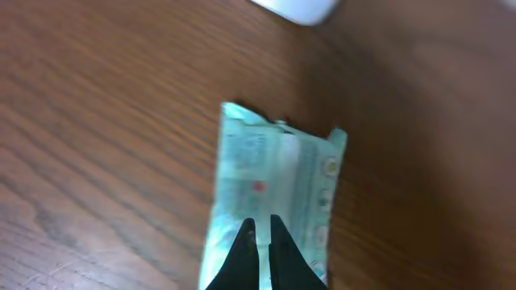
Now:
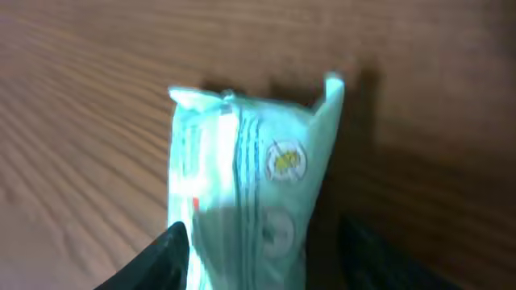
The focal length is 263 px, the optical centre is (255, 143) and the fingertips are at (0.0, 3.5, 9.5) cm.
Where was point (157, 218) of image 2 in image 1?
[178, 197]
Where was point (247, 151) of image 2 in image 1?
[306, 158]
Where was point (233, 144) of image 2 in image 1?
[298, 153]
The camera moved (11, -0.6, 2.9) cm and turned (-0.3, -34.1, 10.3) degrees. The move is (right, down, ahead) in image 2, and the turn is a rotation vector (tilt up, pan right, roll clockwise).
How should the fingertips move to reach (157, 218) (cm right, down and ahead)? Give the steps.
Match in image 1: (178, 197)
Lens distortion: small
With the camera's turn undone = (178, 197) rotated by (0.3, 34.1, -10.3) degrees = (350, 195)
Disparity in x = 350 - 157 = 193 px
Pixels from centre = 350 - 255 = 95 px
Depth = (focal length * move right - pixels from centre * move ahead) / disparity = (263 * 11 - 95 * 2.9) / 193 = (2893 - 275.5) / 193 = 2617.5 / 193 = 13.6 cm
Right of the camera = (x - centre x) * depth / focal length = (157 - 255) * 13.6 / 263 = -5.1 cm
Down from the camera = (y - centre y) * depth / focal length = (218 - 143) * 13.6 / 263 = 3.9 cm
Offset = (right, down, depth) - fingertips = (-5.1, 3.9, 13.6) - (0.0, 3.5, 9.5) = (-5.1, 0.4, 4.1) cm
Would closing now pinch that exact spot? no
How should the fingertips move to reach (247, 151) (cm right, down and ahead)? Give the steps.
Match in image 1: (306, 158)
Lens distortion: small
With the camera's turn undone = (306, 158) rotated by (0.3, 34.1, -10.3) degrees = (520, 131)
Disparity in x = 520 - 247 = 273 px
Pixels from centre = 520 - 255 = 265 px
Depth = (focal length * move right - pixels from centre * move ahead) / disparity = (263 * 11 - 265 * 2.9) / 273 = (2893 - 768.5) / 273 = 2124.5 / 273 = 7.8 cm
Right of the camera = (x - centre x) * depth / focal length = (247 - 255) * 7.8 / 263 = -0.2 cm
Down from the camera = (y - centre y) * depth / focal length = (151 - 143) * 7.8 / 263 = 0.2 cm
Offset = (right, down, depth) - fingertips = (-0.2, 0.2, 7.8) - (0.0, 3.5, 9.5) = (-0.2, -3.3, -1.7) cm
Would closing now pinch that exact spot? no
